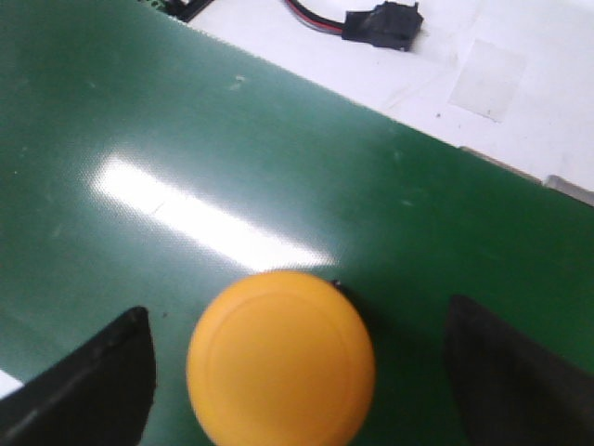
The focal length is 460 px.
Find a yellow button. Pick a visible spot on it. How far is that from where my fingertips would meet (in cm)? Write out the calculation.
Where the fingertips would meet: at (305, 338), depth ~ 11.7 cm
Yellow button: at (280, 358), depth ~ 11.2 cm
Ahead = object depth - fingertip depth = 11.2 - 11.7 = -0.5 cm
Right of the fingertips ~ -0.6 cm
Down from the fingertips ~ 0.4 cm
Total distance = sqrt(ahead**2 + right**2 + down**2) = sqrt((-0.5)**2 + (-0.6)**2 + 0.4**2) = 0.9 cm
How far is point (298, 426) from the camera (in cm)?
10.8
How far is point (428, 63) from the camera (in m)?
0.253
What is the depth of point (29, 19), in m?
0.190
